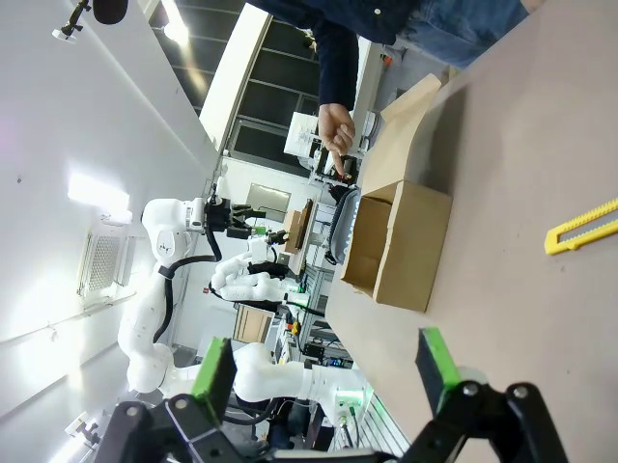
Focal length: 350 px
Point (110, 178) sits 2.693 m from the camera.
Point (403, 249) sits 0.488 m from the camera.
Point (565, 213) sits 0.259 m from the camera.
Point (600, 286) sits 0.202 m from the camera.
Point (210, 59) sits 5.640 m from the camera.
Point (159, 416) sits 0.094 m from the camera.
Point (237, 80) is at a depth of 5.735 m.
